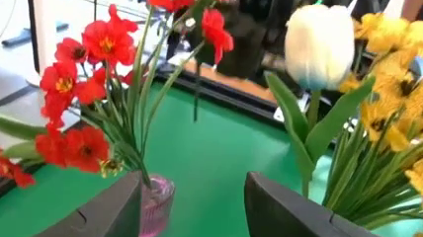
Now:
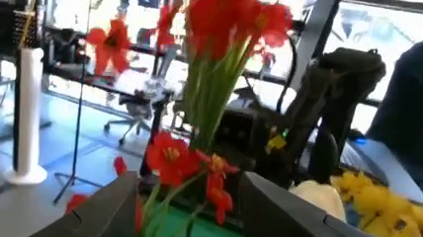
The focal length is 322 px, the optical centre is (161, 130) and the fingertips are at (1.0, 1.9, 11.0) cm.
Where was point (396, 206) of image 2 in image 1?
[415, 40]
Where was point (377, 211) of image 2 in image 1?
[392, 47]
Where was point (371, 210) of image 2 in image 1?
[385, 48]
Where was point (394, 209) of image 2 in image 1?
[412, 42]
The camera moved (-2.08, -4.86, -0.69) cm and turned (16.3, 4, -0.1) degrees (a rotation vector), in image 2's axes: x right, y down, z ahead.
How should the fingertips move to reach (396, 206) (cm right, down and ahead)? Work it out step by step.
Match in image 1: (415, 40)
Lens distortion: small
Without the rotation = (415, 40) rotated by (-16.3, -4, 0.1) degrees = (372, 136)
Disparity in y = 136 - 206 = -70 px
Pixels from centre = 136 - 130 = 6 px
Depth = (focal length * move down - pixels from centre * move ahead) / disparity = (322 * (-4.86) - 6 * (-0.69)) / (-70) = (-1564.92 - (-4.14)) / (-70) = -1560.78 / (-70) = 22.3 cm
Right of the camera: about 16.6 cm
Down from the camera: about 5.4 cm
From the fingertips = (right, down, depth) - fingertips = (16.6, 5.4, 22.3) - (1.0, 1.9, 11.0) = (15.6, 3.5, 11.3) cm
Would the fingertips close on that exact spot? no
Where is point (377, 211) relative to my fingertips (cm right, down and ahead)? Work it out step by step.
Match in image 1: (392, 47)
Lens distortion: small
Without the rotation = (392, 47) rotated by (-16.3, -4, 0.1) degrees = (353, 142)
Disparity in y = 142 - 211 = -69 px
Pixels from centre = 142 - 130 = 12 px
Depth = (focal length * move down - pixels from centre * move ahead) / disparity = (322 * (-4.86) - 12 * (-0.69)) / (-69) = (-1564.92 - (-8.28)) / (-69) = -1556.64 / (-69) = 22.6 cm
Right of the camera: about 15.4 cm
Down from the camera: about 5.8 cm
From the fingertips = (right, down, depth) - fingertips = (15.4, 5.8, 22.6) - (1.0, 1.9, 11.0) = (14.4, 3.9, 11.6) cm
Would the fingertips close on that exact spot? no
